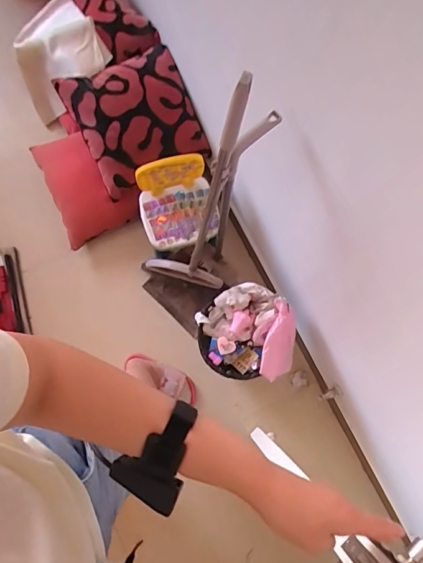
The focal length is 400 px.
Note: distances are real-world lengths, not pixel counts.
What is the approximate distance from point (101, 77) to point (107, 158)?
7.76 inches

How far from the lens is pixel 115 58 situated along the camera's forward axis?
1.119 meters

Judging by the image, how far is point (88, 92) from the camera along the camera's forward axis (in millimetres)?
1017

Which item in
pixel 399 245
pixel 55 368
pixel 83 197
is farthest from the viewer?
pixel 83 197

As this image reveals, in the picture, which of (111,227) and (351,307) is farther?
(111,227)

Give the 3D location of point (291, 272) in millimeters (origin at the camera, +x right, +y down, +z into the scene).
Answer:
(235, -27, 1184)

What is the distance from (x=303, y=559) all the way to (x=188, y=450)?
1105 mm

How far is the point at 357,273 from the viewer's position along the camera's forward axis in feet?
3.576

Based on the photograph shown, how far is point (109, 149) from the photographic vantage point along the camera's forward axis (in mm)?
1091

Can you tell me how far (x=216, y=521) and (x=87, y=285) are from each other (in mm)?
841

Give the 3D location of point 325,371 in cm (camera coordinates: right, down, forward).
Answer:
(34.7, 27.3, 122.3)

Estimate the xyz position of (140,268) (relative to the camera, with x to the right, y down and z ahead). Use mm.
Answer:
(-225, -42, 1272)

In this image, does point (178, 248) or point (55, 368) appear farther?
point (178, 248)

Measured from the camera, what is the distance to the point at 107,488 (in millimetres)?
523

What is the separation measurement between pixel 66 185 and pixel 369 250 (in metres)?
0.882

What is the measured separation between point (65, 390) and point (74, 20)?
102.7cm

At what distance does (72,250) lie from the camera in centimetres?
126.5

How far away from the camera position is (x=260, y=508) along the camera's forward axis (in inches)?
14.24

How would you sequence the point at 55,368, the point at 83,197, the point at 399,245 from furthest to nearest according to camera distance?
the point at 83,197, the point at 399,245, the point at 55,368

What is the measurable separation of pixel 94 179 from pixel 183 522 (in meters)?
1.066

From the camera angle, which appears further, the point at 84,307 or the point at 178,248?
the point at 84,307

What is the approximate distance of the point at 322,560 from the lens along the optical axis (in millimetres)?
1173

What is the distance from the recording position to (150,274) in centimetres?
127.4
